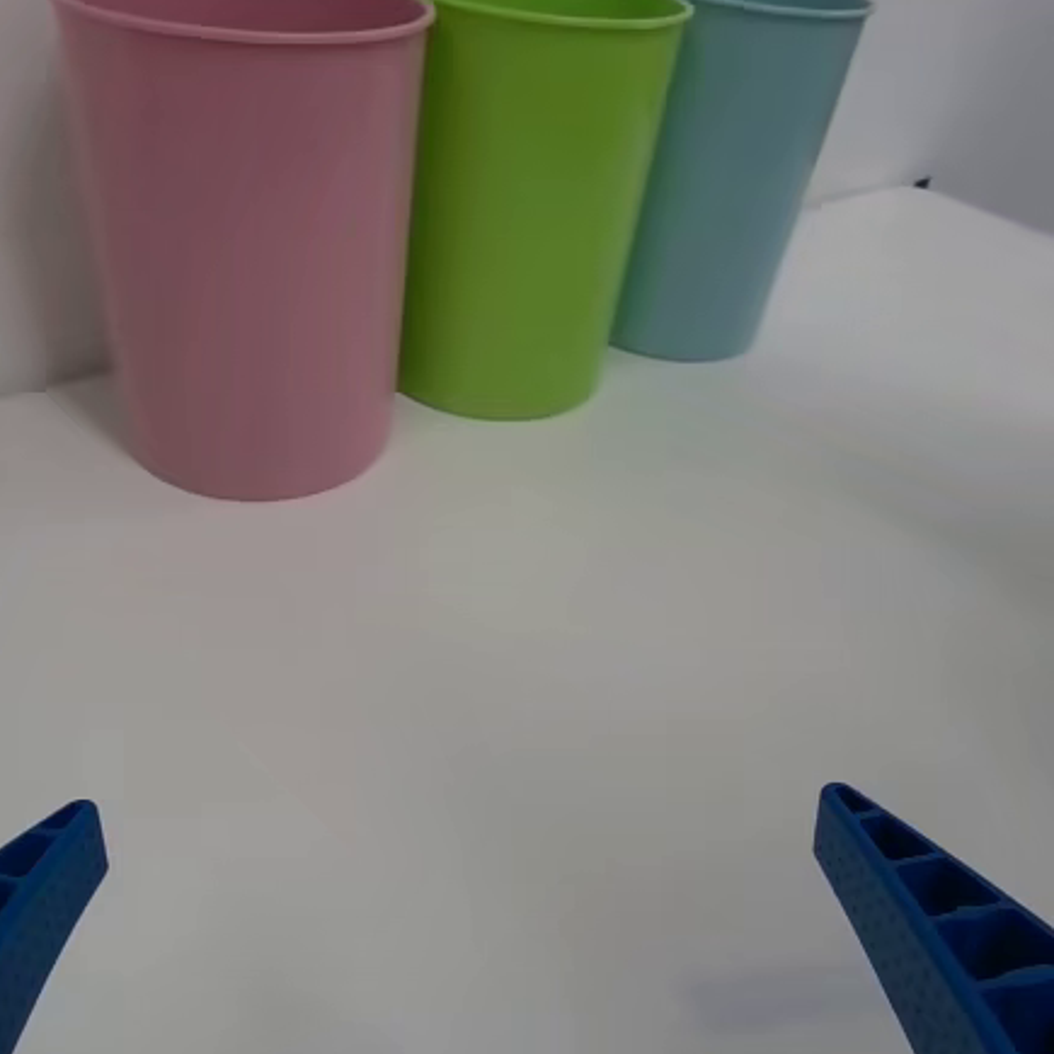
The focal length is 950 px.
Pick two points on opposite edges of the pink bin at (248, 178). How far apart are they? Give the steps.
True size ≈ 14.3 cm
Opposite edges: (91, 213), (405, 245)
Size in pixels = √((405 − 91)² + (245 − 213)²) = 316 px
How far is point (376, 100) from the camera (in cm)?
39.4
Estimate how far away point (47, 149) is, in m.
0.490
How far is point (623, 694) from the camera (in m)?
0.408
